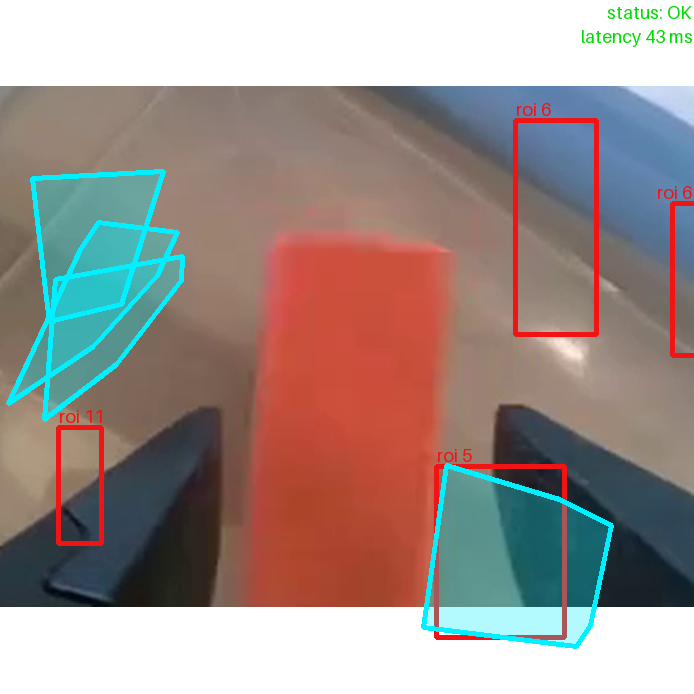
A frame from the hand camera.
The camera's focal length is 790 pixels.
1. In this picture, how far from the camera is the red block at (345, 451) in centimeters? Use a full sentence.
The image puts the red block at (345, 451) at a depth of 10.9 cm.
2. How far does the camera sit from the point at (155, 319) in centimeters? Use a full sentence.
The camera is separated from the point at (155, 319) by 15.9 cm.
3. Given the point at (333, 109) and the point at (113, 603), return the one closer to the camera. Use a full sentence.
Of the point at (113, 603) and the point at (333, 109), the one nearer the lens is the point at (113, 603).
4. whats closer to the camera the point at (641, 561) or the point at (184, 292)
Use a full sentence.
When the point at (641, 561) and the point at (184, 292) are compared by distance to the camera, the closer is the point at (641, 561).
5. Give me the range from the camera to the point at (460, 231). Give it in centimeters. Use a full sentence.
In this image, the depth of the point at (460, 231) is roughly 16.9 cm.
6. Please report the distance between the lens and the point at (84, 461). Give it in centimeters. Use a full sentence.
The point at (84, 461) sits 15.5 cm from the camera.
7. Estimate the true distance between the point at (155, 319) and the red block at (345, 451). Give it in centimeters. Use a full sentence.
The direct distance between the point at (155, 319) and the red block at (345, 451) works out to 6.7 cm.
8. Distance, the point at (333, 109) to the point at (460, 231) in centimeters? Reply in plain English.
Straight-line distance, the point at (333, 109) to the point at (460, 231): 3.8 cm.
